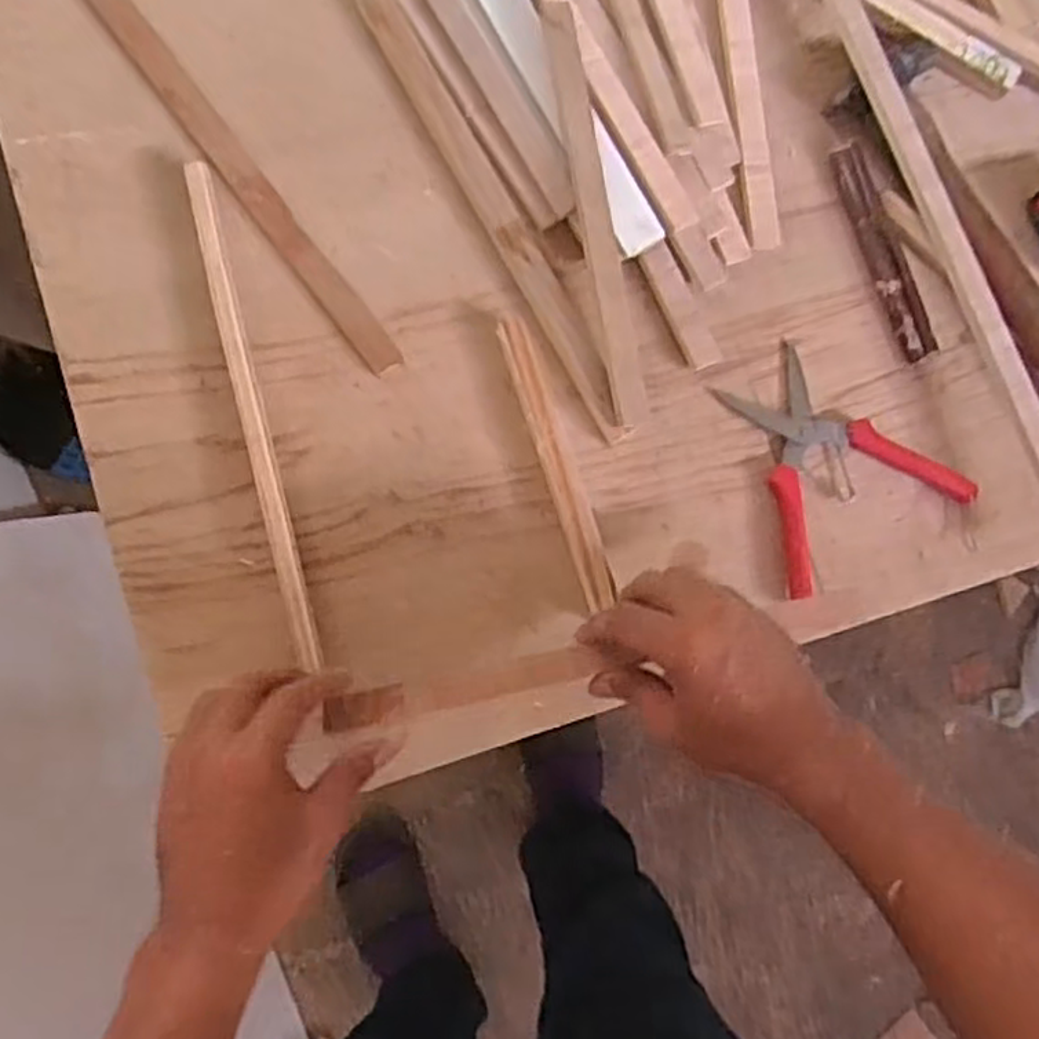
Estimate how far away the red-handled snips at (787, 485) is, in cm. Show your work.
Opposite edges: (708, 390), (813, 569)
Actual size ≈ 14.3 cm
Apparent size = √((813 − 708)² + (569 − 390)²) = 208 px
Focal length ≈ 930 px
Distance from the camera = focal length × actual size / apparent size = 930 × 14.3 / 208 = 63.9 cm
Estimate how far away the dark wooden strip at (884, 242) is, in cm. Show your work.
Opposite edges: (840, 142), (923, 358)
Actual size ≈ 16.6 cm
Apparent size = √((923 − 840)² + (358 − 142)²) = 231 px
Distance from the camera = focal length × actual size / apparent size = 930 × 16.6 / 231 = 66.8 cm
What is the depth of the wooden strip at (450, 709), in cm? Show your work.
Opposite edges: (289, 766), (593, 662)
Actual size ≈ 18.6 cm
Apparent size = √((593 − 289)² + (766 − 662)²) = 321 px
Distance from the camera = focal length × actual size / apparent size = 930 × 18.6 / 321 = 53.9 cm
